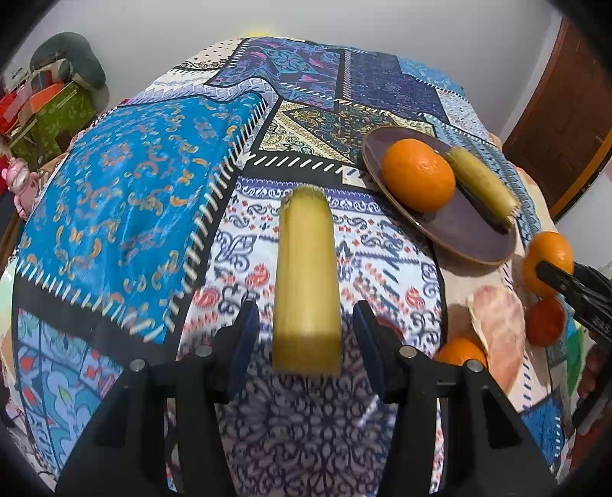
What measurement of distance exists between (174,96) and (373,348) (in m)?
0.33

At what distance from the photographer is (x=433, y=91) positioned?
0.37 metres

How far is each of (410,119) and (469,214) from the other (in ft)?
0.66

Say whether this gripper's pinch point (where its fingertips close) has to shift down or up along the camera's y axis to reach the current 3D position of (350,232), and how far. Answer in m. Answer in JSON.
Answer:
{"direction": "up", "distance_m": 0.045}

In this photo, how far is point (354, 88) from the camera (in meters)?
0.33

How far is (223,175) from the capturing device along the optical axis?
165mm

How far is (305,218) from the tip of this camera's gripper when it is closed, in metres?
0.05

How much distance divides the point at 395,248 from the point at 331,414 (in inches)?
4.68

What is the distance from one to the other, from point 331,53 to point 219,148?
0.41 metres

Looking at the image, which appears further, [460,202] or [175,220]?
[460,202]

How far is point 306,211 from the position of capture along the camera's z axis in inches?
5.38

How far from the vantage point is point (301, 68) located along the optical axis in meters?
0.32

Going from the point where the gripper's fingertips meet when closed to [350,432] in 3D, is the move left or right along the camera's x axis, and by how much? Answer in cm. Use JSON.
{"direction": "right", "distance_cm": 2.4}

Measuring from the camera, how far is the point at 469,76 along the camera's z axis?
97.0 cm

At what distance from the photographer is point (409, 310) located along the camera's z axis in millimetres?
141

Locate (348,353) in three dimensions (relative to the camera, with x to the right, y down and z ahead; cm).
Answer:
(2.4, 6.1, 12.4)

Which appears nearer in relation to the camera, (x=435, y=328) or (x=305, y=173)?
(x=435, y=328)

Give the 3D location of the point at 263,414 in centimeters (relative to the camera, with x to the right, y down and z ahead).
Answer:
(-2.2, 8.6, 9.7)

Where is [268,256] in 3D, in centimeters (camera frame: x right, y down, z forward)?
(-2.4, 0.7, 15.0)

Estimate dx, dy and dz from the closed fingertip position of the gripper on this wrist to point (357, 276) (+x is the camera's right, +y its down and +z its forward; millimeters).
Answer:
(33, -15, 19)

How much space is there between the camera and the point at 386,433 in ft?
0.31

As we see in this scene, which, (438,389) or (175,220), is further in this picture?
(175,220)

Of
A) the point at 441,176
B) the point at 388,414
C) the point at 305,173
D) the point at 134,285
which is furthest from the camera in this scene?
the point at 305,173

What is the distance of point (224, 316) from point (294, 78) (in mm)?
345

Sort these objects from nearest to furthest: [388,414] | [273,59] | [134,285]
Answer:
1. [388,414]
2. [134,285]
3. [273,59]

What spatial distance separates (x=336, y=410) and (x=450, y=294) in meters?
0.12

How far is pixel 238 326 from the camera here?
0.09 meters
